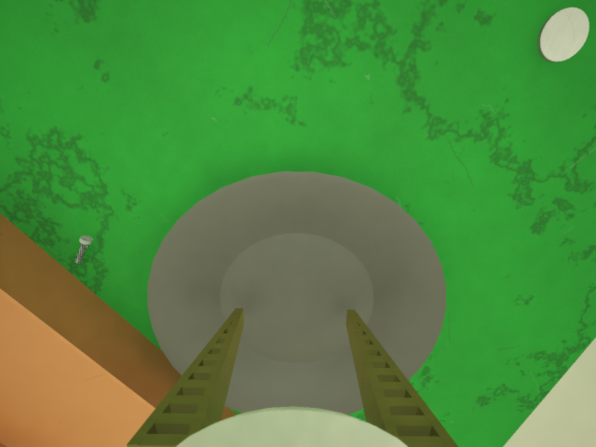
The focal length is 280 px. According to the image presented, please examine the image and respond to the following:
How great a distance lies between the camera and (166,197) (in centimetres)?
14.6

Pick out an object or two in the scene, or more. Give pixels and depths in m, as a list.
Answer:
- bolt (83, 247): 0.152 m
- plate (296, 287): 0.160 m
- tray (54, 373): 0.184 m
- coin (562, 34): 0.119 m

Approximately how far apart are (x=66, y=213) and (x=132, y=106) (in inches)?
2.73

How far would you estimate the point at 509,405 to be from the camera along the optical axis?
196mm

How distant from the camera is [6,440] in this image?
206 mm

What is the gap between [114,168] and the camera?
0.141 m

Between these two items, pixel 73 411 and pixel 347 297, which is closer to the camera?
pixel 347 297

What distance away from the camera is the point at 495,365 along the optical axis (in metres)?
0.184

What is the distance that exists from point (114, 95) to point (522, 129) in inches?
7.54

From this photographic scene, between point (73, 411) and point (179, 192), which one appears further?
point (73, 411)

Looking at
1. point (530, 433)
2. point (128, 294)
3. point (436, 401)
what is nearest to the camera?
point (128, 294)

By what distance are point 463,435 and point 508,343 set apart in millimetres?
85

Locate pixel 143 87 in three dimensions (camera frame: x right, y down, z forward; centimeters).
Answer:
(-7.0, -6.2, 12.9)

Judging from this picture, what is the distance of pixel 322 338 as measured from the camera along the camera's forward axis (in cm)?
17.2

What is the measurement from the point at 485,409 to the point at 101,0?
0.317m

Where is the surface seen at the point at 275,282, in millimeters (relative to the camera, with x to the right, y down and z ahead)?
(-13, 33, 159)

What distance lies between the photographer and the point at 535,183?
0.143 metres

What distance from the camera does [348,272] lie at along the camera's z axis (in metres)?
0.156
